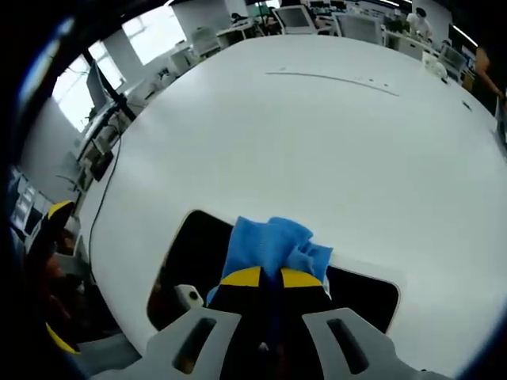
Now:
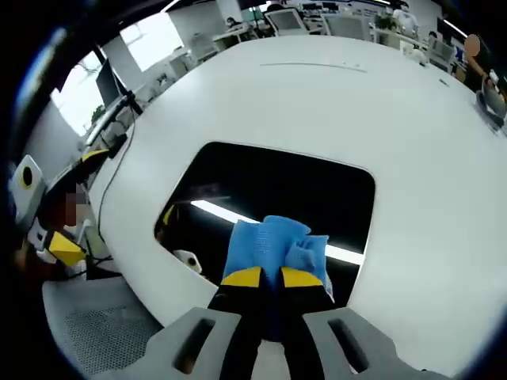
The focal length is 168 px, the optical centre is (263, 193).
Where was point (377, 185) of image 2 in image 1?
[396, 297]
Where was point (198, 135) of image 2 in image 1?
[182, 188]
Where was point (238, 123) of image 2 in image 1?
[233, 180]
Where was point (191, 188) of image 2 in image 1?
[178, 276]
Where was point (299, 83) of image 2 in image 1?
[318, 111]
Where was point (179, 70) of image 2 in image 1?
[181, 64]
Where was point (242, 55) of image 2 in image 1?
[245, 56]
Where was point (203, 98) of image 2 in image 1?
[192, 119]
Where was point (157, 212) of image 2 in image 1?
[145, 287]
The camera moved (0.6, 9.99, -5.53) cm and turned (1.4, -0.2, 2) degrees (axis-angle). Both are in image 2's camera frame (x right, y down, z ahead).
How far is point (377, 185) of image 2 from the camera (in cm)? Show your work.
In image 1: (396, 297)
Lens distortion: too large to triangulate
Estimated depth ≈ 14.4 cm
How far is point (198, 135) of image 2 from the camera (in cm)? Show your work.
In image 1: (182, 188)
Lens distortion: too large to triangulate
Estimated depth ≈ 25.6 cm
